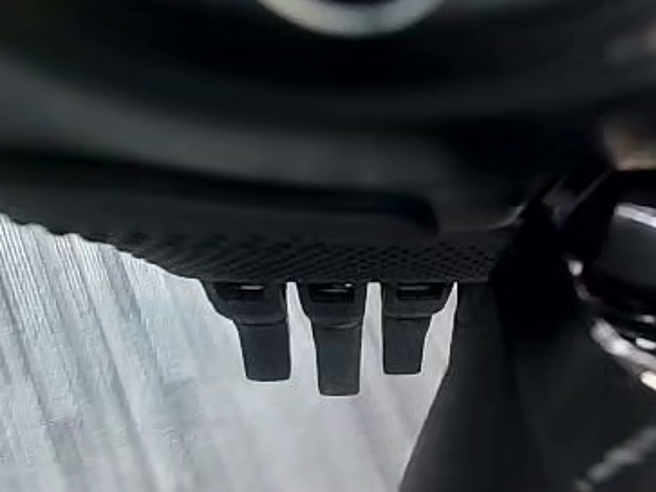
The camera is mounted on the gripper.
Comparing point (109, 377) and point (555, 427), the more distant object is point (109, 377).
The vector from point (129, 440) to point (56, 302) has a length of seventeen centimetres.
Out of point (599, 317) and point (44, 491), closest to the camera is point (599, 317).
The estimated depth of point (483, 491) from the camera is seven centimetres.
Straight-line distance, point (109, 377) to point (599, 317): sixty-three centimetres.
